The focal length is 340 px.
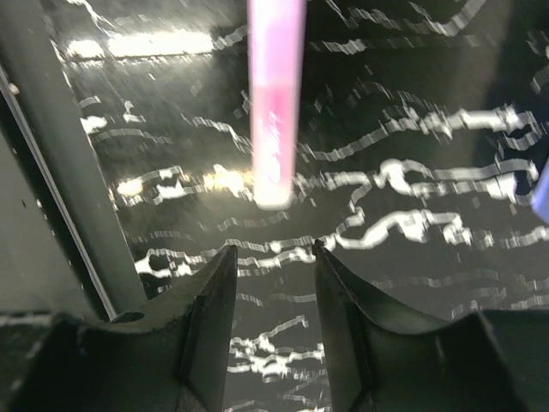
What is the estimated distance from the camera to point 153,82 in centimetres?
17.4

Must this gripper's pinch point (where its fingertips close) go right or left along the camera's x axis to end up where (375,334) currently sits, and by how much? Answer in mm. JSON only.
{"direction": "right", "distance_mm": 19}

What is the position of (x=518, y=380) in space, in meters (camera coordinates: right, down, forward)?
(0.022, 0.015, 0.030)

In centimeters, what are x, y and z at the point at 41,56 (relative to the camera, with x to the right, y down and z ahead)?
(-11.8, -7.6, 16.6)

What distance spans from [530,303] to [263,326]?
23.0cm

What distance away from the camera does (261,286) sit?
0.26 meters

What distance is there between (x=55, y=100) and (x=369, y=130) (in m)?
0.17

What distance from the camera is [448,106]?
0.19 m

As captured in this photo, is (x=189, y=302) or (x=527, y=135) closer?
(x=189, y=302)

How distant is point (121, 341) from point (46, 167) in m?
0.20

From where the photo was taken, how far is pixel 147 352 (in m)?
0.05

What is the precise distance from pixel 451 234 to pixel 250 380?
0.751ft

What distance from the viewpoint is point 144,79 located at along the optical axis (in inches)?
6.81

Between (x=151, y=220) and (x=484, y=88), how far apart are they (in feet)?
0.70

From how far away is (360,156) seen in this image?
203mm

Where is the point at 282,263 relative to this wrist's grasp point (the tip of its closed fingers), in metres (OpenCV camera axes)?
(0.005, 0.020, 0.097)

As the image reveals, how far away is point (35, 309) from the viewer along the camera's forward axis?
25.7cm

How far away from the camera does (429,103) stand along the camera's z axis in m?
0.19

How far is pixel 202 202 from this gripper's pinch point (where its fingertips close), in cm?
8.4

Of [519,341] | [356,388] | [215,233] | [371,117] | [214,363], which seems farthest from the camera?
[215,233]

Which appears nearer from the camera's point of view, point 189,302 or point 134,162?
point 189,302

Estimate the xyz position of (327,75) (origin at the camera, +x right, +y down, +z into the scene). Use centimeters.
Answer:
(2.6, -7.1, 17.7)

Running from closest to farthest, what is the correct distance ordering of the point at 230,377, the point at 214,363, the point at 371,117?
the point at 214,363
the point at 371,117
the point at 230,377

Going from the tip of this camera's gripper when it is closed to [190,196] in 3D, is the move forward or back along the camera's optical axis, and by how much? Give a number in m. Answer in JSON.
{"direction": "forward", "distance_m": 0.062}

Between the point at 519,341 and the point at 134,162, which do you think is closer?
the point at 519,341

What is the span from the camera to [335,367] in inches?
3.83

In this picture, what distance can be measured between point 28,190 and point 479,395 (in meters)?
0.24
